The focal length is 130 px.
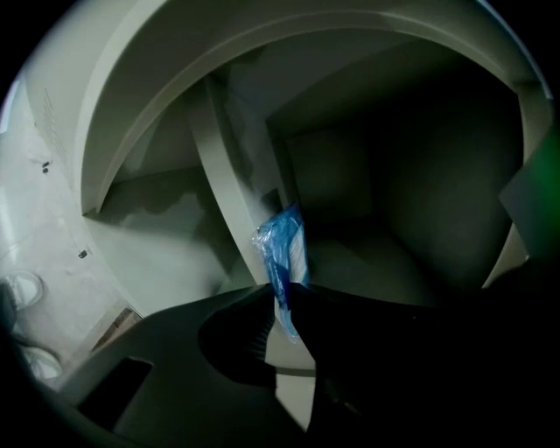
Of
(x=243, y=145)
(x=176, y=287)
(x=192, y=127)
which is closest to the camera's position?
(x=192, y=127)

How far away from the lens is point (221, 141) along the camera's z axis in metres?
0.068

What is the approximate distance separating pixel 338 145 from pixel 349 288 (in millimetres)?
354

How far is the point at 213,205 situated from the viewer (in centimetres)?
32.3

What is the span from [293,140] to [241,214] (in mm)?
344

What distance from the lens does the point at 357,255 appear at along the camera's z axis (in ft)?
0.887

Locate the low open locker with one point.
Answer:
(375,219)

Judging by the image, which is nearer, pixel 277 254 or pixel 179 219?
pixel 277 254

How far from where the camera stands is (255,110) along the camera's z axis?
0.130 meters

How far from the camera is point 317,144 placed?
0.331 meters

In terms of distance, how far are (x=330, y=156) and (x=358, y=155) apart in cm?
8.2

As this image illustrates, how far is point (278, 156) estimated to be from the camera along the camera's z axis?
0.715ft

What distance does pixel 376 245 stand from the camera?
27.4cm

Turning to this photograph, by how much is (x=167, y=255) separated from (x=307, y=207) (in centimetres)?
38.3

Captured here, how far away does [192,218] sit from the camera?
25.6 centimetres

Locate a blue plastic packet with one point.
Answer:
[284, 245]

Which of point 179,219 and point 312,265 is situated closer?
point 179,219

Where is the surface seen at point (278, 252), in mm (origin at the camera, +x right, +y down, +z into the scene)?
(-2, 23, 102)

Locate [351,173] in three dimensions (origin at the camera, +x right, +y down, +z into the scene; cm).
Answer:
(20.3, -14.4, 34.6)
